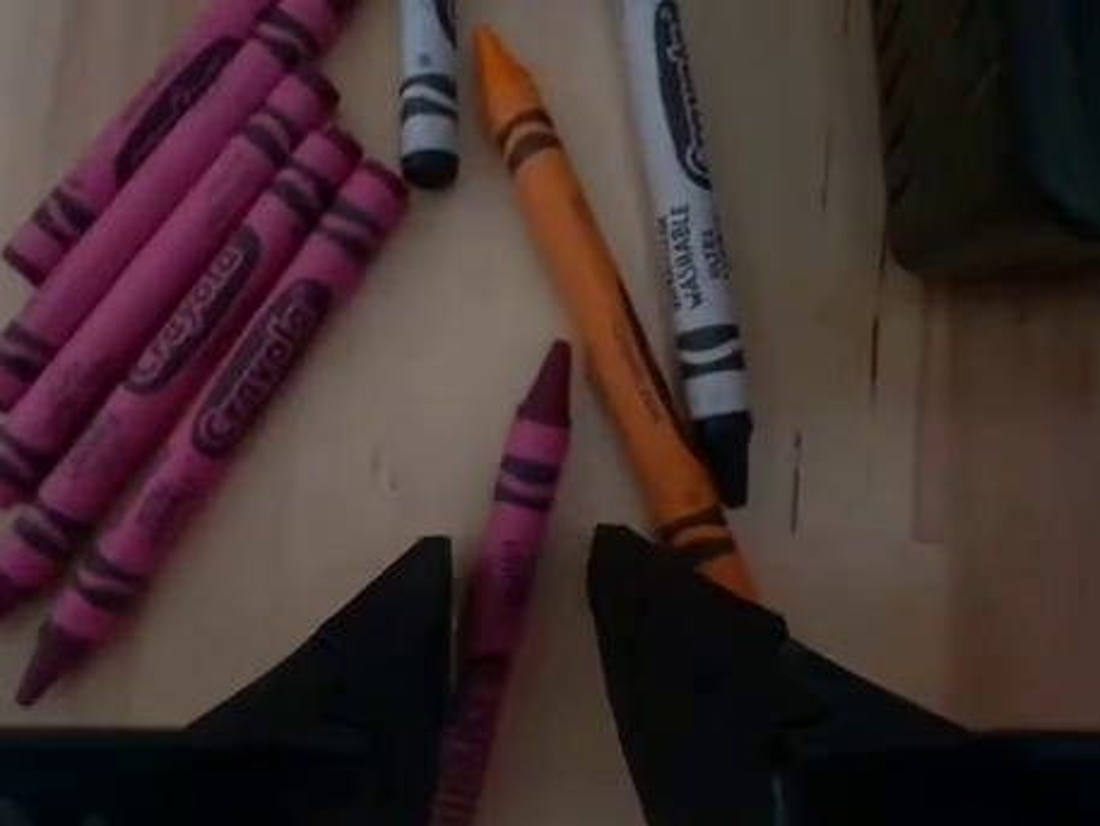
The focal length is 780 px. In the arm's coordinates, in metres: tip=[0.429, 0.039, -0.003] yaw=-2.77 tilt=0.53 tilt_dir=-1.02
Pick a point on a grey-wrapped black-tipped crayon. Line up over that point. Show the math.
Grey-wrapped black-tipped crayon: at (711, 357)
Where the gripper would land: (539, 576)
Gap right in the image: about 0.024 m
Gap up in the image: about 0.029 m
Image right, in the arm's axes = (cos(yaw), sin(yaw)) = (cos(-2.77), sin(-2.77)) = (-0.932, -0.363)
Image up, in the arm's axes = (-sin(yaw), cos(yaw)) = (0.363, -0.932)
Move = gap right * image right + gap up * image up = 0.024 * (-0.932, -0.363) + 0.029 * (0.363, -0.932) = (-0.012, -0.036) m
New position = tip + move = (0.429, 0.039) + (-0.012, -0.036) = (0.417, 0.003) m
Length of the move = sqrt((-0.012)^2 + (-0.036)^2) = 0.038 m
Already lined up (within 0.02 m)? 0.038 >= 0.02, so no
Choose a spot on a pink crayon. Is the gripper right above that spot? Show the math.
Pink crayon: at (321, 280)
Where the gripper would land: (539, 576)
Gap right in the image: about -0.029 m
Gap up in the image: about 0.041 m
Image right, in the arm's axes = (cos(yaw), sin(yaw)) = (cos(-2.77), sin(-2.77)) = (-0.932, -0.363)
Image up, in the arm's axes = (-sin(yaw), cos(yaw)) = (0.363, -0.932)
Move = gap right * image right + gap up * image up = -0.029 * (-0.932, -0.363) + 0.041 * (0.363, -0.932) = (0.042, -0.028) m
New position = tip + move = (0.429, 0.039) + (0.042, -0.028) = (0.471, 0.011) m
Length of the move = sqrt(0.042^2 + (-0.028)^2) = 0.050 m
Lined up (within 0.02 m)? 0.050 >= 0.02, so no
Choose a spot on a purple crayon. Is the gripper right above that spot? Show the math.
Purple crayon: at (497, 603)
Where the gripper would land: (539, 576)
Gap right in the image: about -0.005 m
Gap up in the image: about -0.004 m
Image right, in the arm's axes = (cos(yaw), sin(yaw)) = (cos(-2.77), sin(-2.77)) = (-0.932, -0.363)
Image up, in the arm's axes = (-sin(yaw), cos(yaw)) = (0.363, -0.932)
Move = gap right * image right + gap up * image up = -0.005 * (-0.932, -0.363) + (-0.004) * (0.363, -0.932) = (0.003, 0.006) m
New position = tip + move = (0.429, 0.039) + (0.003, 0.006) = (0.432, 0.045) m
Length of the move = sqrt(0.003^2 + 0.006^2) = 0.007 m
Lined up (within 0.02 m)? 0.007 < 0.02, so yes
